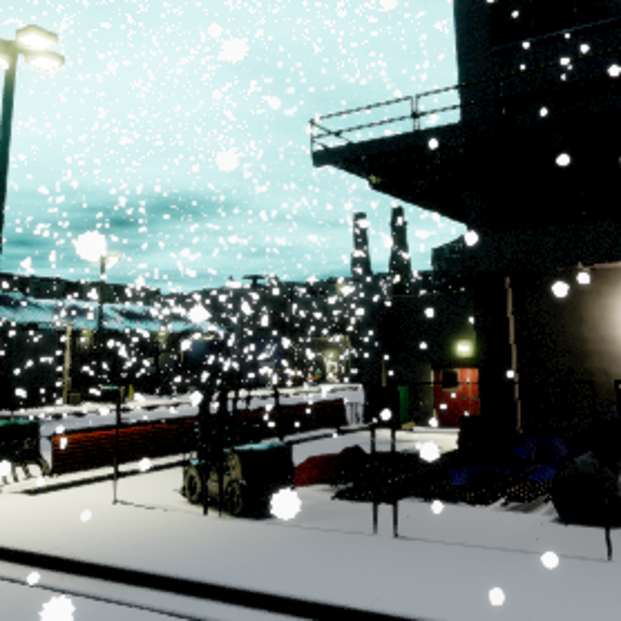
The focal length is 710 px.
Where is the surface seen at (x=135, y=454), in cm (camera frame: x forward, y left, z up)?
(1973, 449, -354)

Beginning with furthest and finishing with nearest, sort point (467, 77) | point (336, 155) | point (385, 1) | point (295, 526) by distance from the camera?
point (467, 77)
point (336, 155)
point (295, 526)
point (385, 1)

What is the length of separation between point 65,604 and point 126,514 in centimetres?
1032

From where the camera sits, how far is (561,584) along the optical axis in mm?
8313

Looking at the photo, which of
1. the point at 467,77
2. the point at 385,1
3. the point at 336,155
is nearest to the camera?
the point at 385,1

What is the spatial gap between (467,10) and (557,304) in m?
8.66

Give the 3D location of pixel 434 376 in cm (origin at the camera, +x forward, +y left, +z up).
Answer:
(2843, -492, -234)

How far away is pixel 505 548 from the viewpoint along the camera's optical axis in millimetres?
10490

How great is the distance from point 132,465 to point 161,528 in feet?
25.0

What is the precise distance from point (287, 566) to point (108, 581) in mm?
2285

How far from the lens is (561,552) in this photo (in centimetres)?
1016

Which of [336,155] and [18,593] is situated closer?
[18,593]

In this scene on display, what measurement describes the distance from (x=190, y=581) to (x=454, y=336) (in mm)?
20229

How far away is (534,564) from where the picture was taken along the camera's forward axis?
9.10m

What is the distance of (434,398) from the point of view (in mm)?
28411

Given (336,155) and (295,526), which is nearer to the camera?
(295,526)

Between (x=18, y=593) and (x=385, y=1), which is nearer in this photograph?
(x=385, y=1)

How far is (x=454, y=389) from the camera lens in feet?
91.6

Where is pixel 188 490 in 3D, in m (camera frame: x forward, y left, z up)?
(14.70, 2.29, -3.31)

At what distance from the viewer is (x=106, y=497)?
1570cm

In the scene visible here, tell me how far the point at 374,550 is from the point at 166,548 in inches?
113

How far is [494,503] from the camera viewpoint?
1357cm

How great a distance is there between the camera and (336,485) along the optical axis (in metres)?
15.2
